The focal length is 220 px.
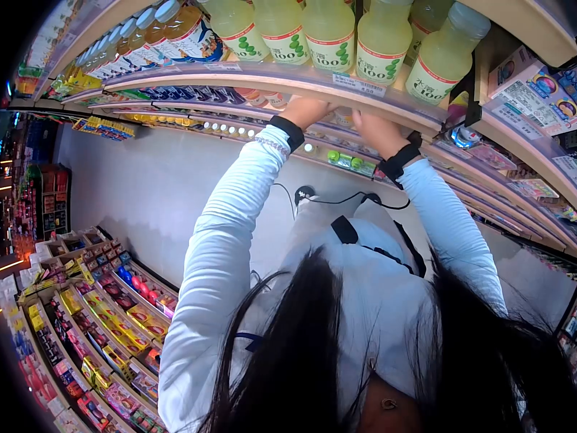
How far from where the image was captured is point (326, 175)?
148.7 cm

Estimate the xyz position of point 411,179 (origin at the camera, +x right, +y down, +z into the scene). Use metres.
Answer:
(0.194, -0.061, 0.310)

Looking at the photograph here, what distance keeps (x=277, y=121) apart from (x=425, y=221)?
303mm

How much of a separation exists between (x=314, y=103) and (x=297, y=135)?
6.8 cm

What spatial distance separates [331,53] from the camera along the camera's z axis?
0.224 metres

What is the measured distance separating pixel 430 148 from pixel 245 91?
476 mm

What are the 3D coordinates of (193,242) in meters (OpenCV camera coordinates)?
(-0.125, 0.033, 0.270)

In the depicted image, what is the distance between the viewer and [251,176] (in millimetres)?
321

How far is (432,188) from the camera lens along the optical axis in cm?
28.6

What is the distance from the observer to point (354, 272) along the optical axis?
0.747ft

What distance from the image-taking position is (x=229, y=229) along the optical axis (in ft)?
0.954

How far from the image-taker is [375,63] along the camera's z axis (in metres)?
0.209

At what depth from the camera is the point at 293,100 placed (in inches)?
14.31

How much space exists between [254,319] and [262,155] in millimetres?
243

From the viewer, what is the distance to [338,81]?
0.286 metres

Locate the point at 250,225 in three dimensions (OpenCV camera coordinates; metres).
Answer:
(-0.056, 0.014, 0.327)
